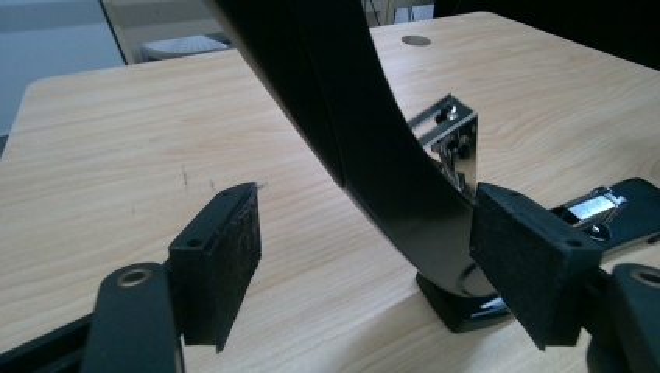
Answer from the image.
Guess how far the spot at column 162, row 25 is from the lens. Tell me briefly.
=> The camera is 1.290 m from the spot at column 162, row 25.
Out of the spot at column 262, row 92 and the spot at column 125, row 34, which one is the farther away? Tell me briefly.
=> The spot at column 125, row 34 is the more distant one.
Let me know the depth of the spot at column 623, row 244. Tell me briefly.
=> Estimated at 0.237 m.
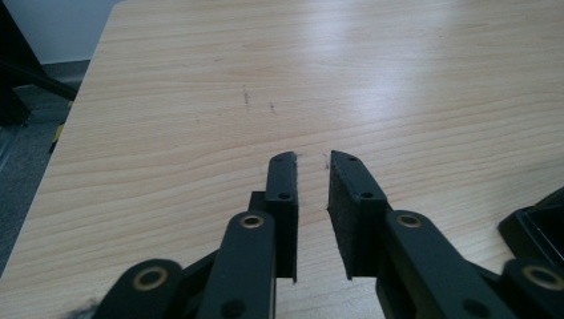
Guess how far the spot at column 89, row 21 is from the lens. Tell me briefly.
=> The camera is 1.200 m from the spot at column 89, row 21.
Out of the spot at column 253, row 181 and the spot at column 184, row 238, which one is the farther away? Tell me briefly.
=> The spot at column 253, row 181 is the more distant one.
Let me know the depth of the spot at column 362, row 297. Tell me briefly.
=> Estimated at 0.148 m.
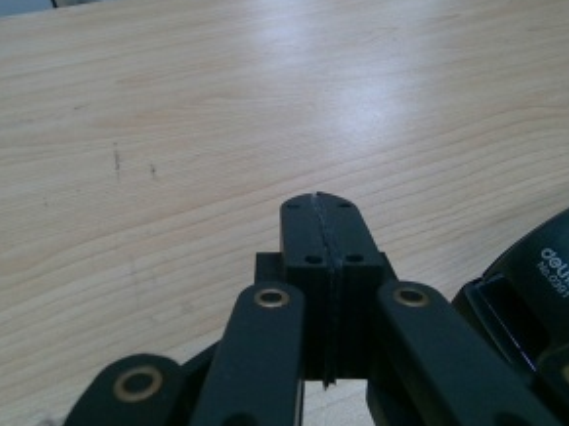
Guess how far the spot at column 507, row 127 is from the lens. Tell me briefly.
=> The camera is 0.289 m from the spot at column 507, row 127.
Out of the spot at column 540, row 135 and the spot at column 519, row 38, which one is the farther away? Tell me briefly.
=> The spot at column 519, row 38 is the more distant one.
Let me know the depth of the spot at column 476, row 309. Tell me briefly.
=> Estimated at 0.175 m.
